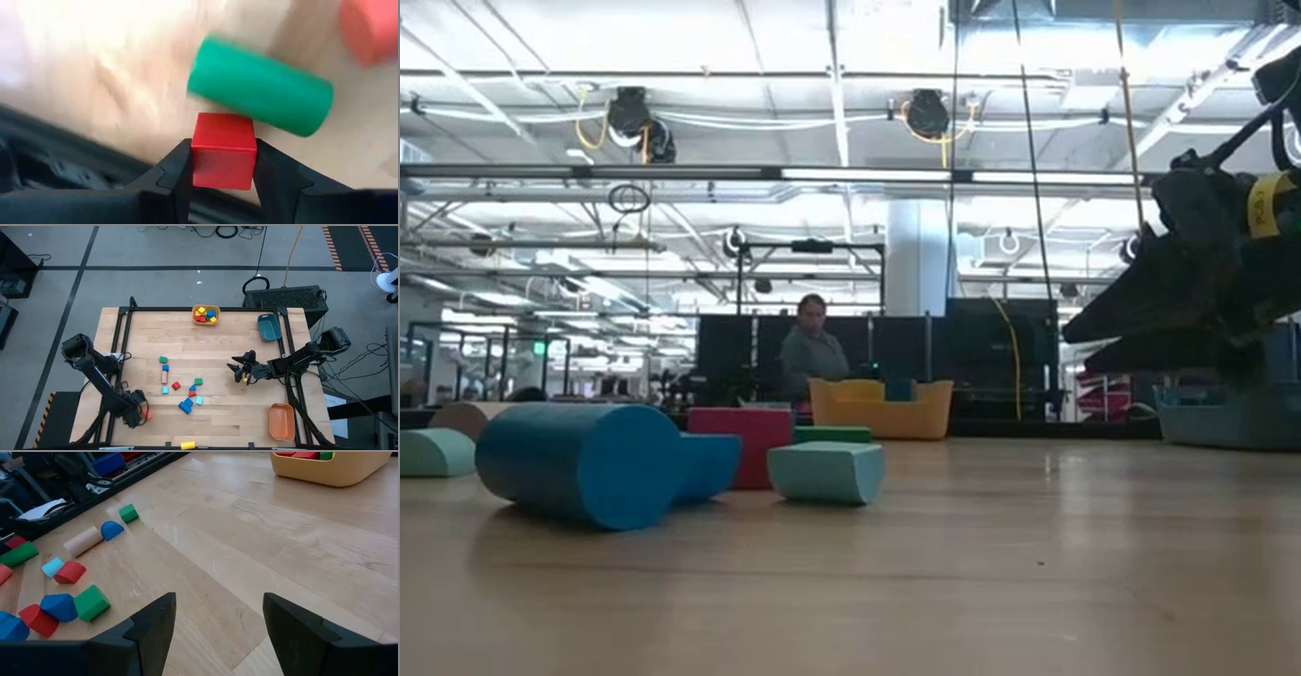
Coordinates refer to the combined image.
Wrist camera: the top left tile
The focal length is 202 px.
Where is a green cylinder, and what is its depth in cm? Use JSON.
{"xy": [261, 93], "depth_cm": 8.3}
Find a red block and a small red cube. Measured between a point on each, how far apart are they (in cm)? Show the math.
Red block: pixel (370, 28), depth ≈ 7.2 cm
Small red cube: pixel (224, 158), depth ≈ 9.1 cm
Difference in the image plane ≈ 7.2 cm
Depth difference = 9.1 − 7.2 = 1.9 cm
Total distance = √(difference in the image plane² + depth difference²) = √(7.2² + 1.9²) = 7.4 cm
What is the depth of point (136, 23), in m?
0.11
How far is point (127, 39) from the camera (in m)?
0.11
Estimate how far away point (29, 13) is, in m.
0.12
